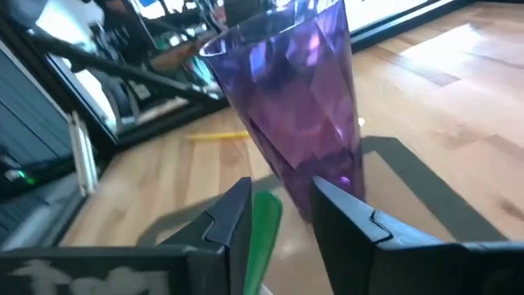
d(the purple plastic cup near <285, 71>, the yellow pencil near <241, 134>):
26.2 cm
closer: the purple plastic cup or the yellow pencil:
The purple plastic cup
